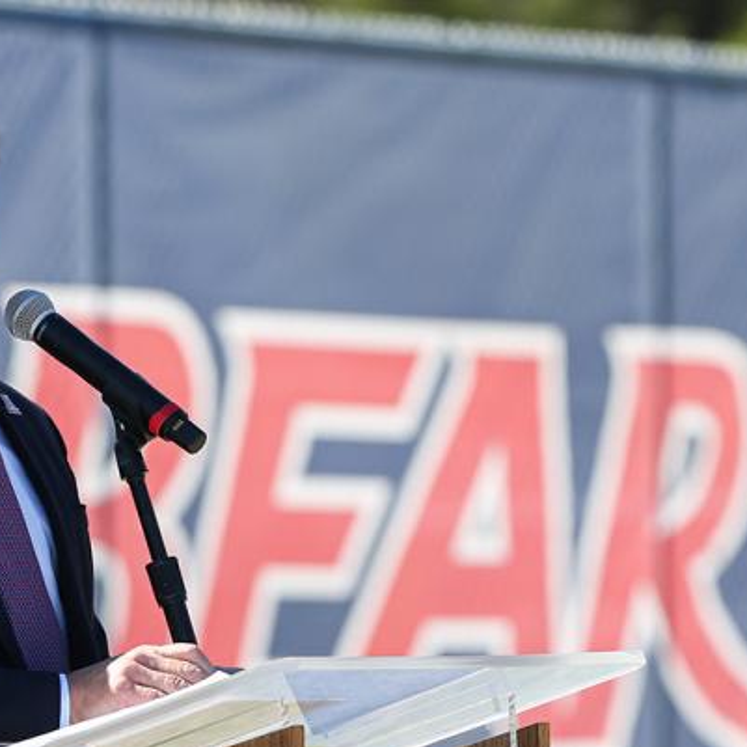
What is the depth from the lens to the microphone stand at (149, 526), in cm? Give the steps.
Edge pixels: (122, 418), (183, 643)
Actual size across the view: about 25.3 cm
Size in the image = sqrt((183 - 122)^2 + (643 - 418)^2) = 233 px
Focal length: about 6830 px
Depth = focal length * actual size / size in the image = 6830 * 25.3 / 233 = 741.6 cm
